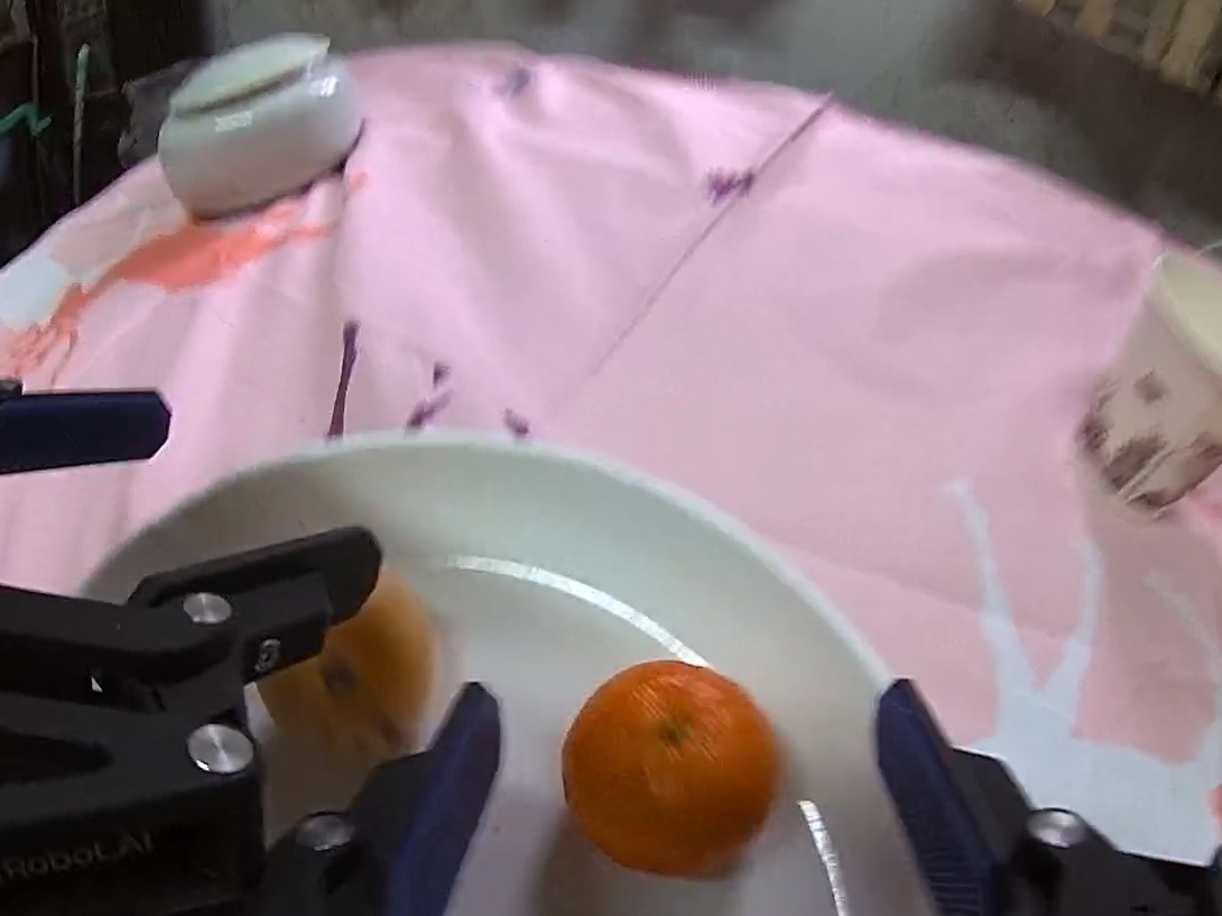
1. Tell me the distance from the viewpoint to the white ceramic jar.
Maybe 11 inches.
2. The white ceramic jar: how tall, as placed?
Its top is 3 inches up.
